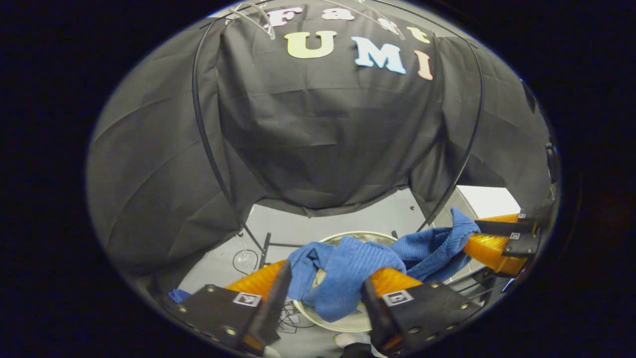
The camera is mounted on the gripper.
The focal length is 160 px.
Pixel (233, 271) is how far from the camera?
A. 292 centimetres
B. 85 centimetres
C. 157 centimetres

B. 85 centimetres

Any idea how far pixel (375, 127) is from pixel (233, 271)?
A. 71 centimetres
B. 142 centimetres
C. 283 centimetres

B. 142 centimetres

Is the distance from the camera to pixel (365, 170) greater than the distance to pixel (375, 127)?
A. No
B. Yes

B. Yes

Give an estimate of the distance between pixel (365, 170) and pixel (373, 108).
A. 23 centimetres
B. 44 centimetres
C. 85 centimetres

B. 44 centimetres

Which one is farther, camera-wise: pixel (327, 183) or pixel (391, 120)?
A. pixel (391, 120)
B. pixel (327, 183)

B. pixel (327, 183)

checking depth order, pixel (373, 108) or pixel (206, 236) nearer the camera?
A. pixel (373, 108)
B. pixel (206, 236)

A. pixel (373, 108)

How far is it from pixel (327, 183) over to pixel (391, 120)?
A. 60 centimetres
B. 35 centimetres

A. 60 centimetres

